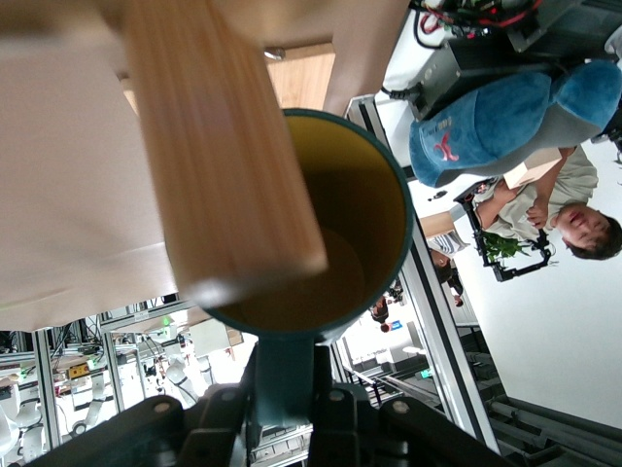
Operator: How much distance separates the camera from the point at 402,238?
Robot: 0.13 meters.
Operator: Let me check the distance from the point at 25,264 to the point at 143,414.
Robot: 0.91 meters.
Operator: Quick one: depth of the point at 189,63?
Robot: 0.16 meters.
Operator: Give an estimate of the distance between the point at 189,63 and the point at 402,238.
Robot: 0.12 meters.
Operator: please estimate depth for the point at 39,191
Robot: 0.55 meters.
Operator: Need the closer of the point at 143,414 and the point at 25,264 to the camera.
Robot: The point at 143,414.
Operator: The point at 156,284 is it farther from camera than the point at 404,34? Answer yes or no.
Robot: Yes.
